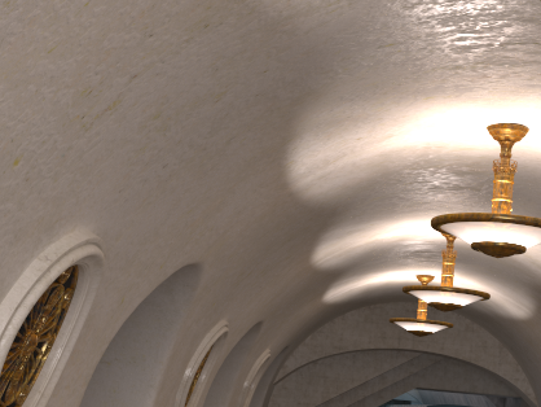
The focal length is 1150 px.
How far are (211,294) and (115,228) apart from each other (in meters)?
3.96

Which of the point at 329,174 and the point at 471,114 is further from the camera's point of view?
the point at 329,174

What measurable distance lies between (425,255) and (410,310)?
710 centimetres

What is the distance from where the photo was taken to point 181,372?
10860mm

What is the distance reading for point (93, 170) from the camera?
525 cm

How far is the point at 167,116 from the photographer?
5.46 metres

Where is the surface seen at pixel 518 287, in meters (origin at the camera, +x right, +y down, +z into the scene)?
(3.49, 1.17, 15.89)

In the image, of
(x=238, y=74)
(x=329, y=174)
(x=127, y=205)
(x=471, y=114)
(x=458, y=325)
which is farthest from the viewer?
(x=458, y=325)

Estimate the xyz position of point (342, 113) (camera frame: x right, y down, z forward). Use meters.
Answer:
(0.46, -0.56, 7.26)

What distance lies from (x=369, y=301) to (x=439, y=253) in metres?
6.45

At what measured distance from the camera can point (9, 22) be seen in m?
3.65

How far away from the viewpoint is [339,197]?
395 inches

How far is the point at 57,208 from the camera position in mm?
5171

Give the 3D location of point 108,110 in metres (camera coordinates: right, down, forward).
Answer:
(-0.66, -0.38, 4.85)

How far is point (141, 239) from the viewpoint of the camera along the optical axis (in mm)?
6780

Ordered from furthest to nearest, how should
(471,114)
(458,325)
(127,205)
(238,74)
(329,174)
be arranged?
1. (458,325)
2. (329,174)
3. (471,114)
4. (127,205)
5. (238,74)

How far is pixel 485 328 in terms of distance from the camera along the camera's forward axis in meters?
22.0

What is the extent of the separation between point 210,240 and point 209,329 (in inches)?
116

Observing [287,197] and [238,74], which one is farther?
[287,197]

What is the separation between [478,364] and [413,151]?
1396 centimetres

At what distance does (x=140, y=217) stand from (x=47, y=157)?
5.79 ft

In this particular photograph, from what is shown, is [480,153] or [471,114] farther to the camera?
[480,153]

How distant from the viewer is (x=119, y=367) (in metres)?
9.91
